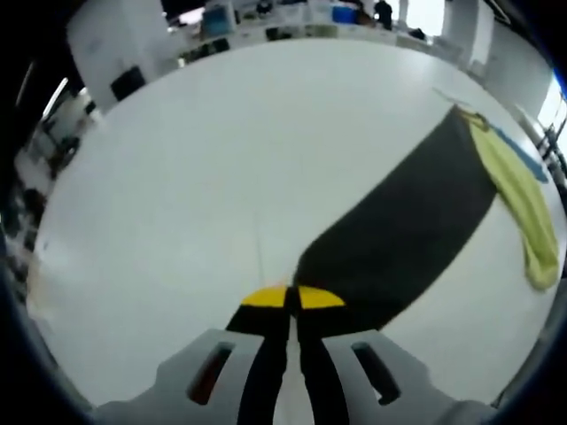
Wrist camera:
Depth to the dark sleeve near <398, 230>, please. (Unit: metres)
around 0.141 metres
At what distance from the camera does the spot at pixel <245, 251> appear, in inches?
around 5.9 inches
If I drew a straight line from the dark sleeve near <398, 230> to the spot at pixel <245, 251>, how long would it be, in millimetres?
around 130 millimetres
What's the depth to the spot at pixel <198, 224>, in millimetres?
around 167 millimetres
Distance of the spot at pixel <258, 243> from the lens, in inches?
around 6.1 inches
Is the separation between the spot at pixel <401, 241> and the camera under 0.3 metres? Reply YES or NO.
YES
